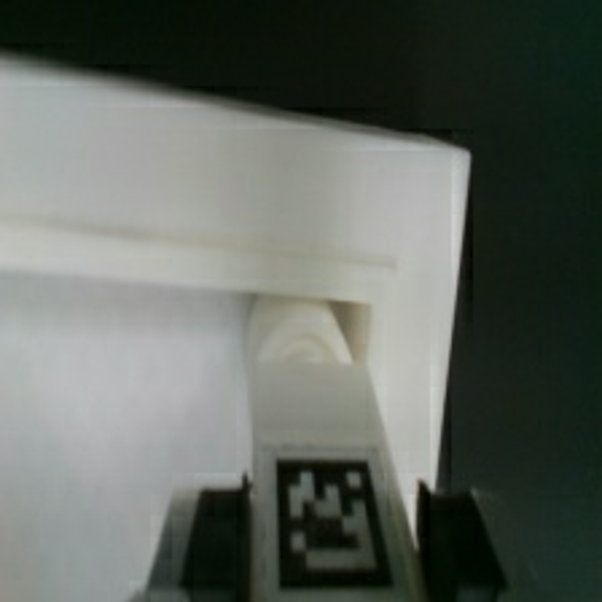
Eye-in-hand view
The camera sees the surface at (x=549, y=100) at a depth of 15.7 centimeters.
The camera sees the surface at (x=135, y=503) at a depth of 15.4 centimeters.
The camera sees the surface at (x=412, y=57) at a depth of 14.5 centimeters.
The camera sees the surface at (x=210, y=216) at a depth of 11.6 centimeters.
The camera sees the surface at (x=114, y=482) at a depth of 15.1 centimeters.
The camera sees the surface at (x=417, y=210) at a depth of 12.6 centimeters.
